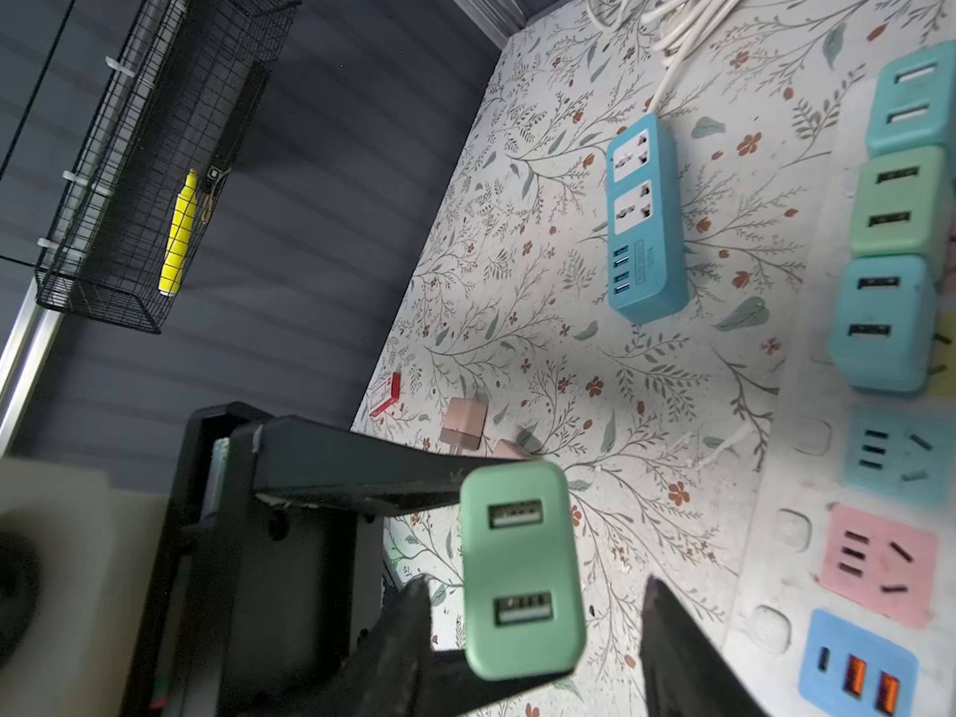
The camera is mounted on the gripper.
* **grip width for the mint-green USB charger plug seen at (522,569):** 0.025 m
* **the white power strip seen at (793,490) distance from viewpoint:** 0.196 m
* **direct distance the pink socket seen at (877,565)–the white power strip seen at (793,490):** 0.038 m
